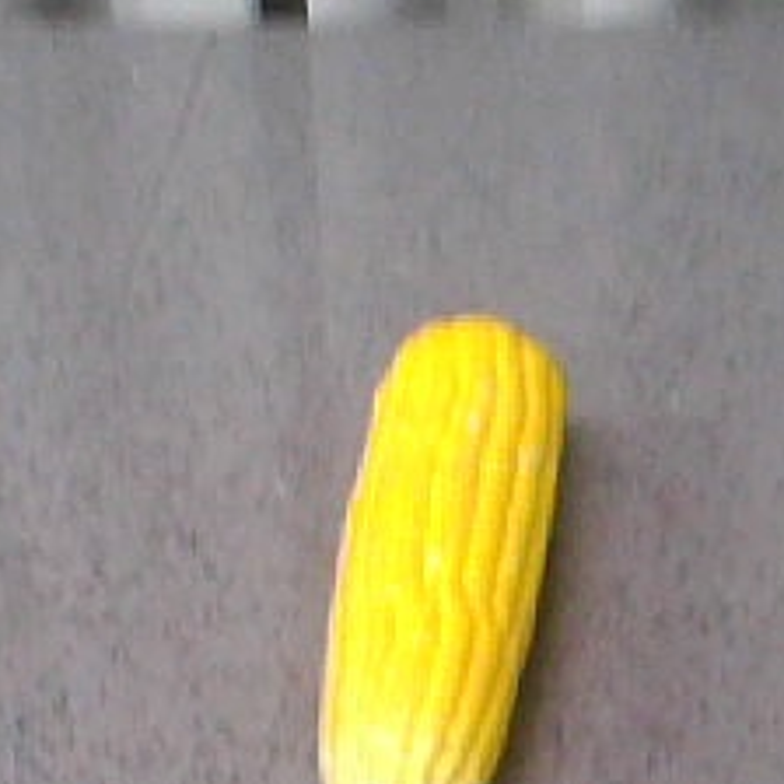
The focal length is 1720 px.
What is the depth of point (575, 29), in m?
0.700
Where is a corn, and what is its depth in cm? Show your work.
Pixel: (446, 530)
Edge pixels: (336, 593), (529, 627)
Span in pixels = sqrt((529 - 336)^2 + (627 - 593)^2) = 196 px
Real span ≈ 4.5 cm
Depth = focal length * real span / span in pixels = 1720 * 4.5 / 196 = 39.5 cm
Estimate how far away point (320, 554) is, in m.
0.464
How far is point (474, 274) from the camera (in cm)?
56.5
